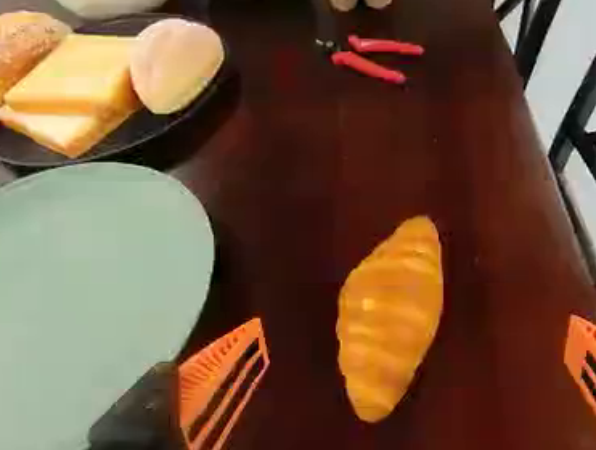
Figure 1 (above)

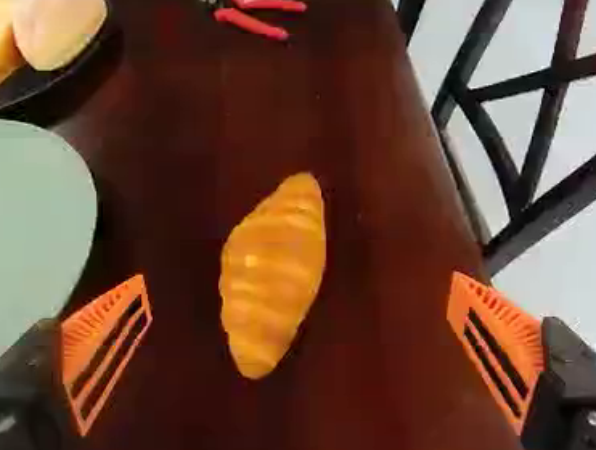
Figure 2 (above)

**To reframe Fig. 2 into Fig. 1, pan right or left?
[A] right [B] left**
B

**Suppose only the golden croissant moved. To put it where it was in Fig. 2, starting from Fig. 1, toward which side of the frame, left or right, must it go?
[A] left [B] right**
A

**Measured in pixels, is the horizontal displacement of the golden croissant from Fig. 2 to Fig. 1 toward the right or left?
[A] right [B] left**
A

